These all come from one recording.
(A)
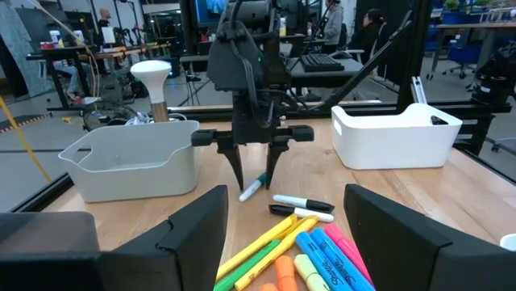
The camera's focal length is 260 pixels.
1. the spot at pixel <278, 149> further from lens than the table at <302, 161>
No.
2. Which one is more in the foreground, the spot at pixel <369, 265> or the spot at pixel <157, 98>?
The spot at pixel <369, 265>.
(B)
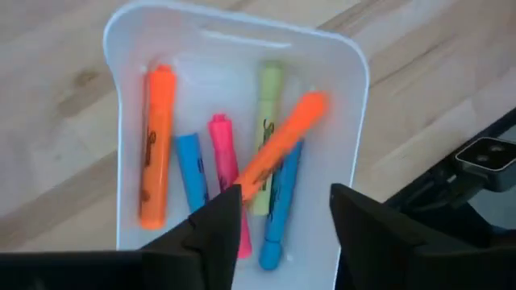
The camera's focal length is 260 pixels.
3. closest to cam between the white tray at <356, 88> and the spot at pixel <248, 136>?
The white tray at <356, 88>.
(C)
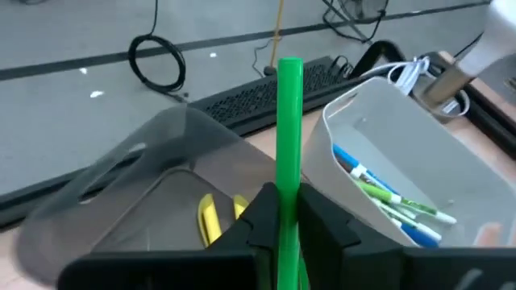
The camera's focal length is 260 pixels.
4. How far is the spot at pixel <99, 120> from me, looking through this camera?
105.7 centimeters.
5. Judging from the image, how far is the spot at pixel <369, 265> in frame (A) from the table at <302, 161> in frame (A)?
41.4 centimeters.
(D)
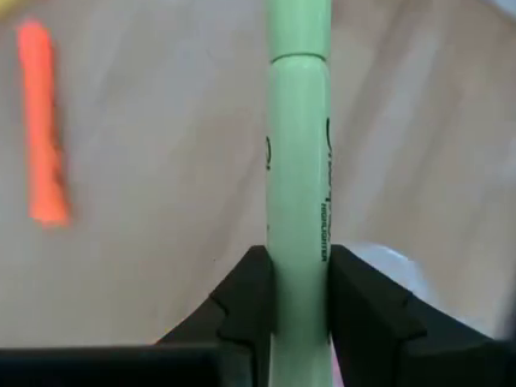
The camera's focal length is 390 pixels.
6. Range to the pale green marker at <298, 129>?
9.4 centimeters.
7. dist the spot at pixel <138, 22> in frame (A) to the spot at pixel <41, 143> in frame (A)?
211.2 centimeters.
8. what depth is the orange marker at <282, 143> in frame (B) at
19.6 centimeters.
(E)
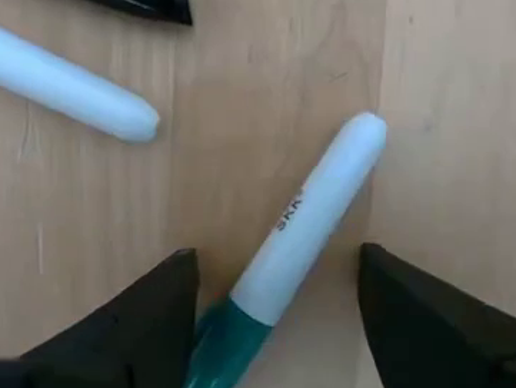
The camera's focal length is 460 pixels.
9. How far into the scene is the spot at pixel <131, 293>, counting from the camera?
7.6 centimeters.
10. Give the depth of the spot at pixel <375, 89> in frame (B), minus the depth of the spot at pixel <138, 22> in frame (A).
-344.7 centimeters.
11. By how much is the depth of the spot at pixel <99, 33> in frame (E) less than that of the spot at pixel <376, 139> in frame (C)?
26.8 centimeters.
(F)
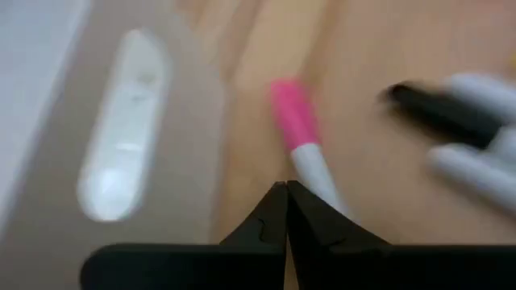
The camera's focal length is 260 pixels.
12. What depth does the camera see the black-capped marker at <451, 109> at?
9.8 centimeters.
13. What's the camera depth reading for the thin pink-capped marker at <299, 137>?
11.5 centimeters.
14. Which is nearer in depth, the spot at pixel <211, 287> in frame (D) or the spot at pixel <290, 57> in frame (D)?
The spot at pixel <290, 57> in frame (D).
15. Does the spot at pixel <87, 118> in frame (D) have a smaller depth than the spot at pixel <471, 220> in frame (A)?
Yes.
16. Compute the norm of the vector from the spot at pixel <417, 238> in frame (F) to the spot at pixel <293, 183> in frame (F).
4.9 centimeters.
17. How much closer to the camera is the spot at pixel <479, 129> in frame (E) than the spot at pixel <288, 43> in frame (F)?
4.2 centimeters.
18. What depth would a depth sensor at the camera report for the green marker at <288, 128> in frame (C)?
9.3 centimeters.
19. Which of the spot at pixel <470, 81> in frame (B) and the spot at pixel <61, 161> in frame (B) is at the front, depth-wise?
The spot at pixel <61, 161> in frame (B).
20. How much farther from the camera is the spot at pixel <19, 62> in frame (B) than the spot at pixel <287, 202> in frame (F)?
9.1 centimeters.
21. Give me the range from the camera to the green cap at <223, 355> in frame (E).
9.7 centimeters.
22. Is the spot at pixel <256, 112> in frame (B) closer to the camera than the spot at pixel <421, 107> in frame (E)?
No.
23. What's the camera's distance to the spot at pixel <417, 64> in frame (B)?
26.3 centimeters.
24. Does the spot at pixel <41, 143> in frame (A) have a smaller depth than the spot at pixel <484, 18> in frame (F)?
No.
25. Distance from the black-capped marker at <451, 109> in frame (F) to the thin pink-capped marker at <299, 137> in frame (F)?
5.8 centimeters.
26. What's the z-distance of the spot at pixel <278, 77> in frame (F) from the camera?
14.0 centimeters.
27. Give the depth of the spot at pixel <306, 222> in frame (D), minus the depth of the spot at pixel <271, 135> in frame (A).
-24.9 centimeters.
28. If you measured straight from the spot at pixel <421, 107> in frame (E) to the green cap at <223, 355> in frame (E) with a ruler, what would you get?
6.7 centimeters.
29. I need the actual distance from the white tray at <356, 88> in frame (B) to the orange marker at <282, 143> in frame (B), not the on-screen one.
6.4 centimeters.
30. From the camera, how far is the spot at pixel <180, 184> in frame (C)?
25.3 centimeters.
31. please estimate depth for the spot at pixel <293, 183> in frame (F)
9.9 centimeters.
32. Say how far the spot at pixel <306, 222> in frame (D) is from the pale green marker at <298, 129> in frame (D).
2.3 centimeters.
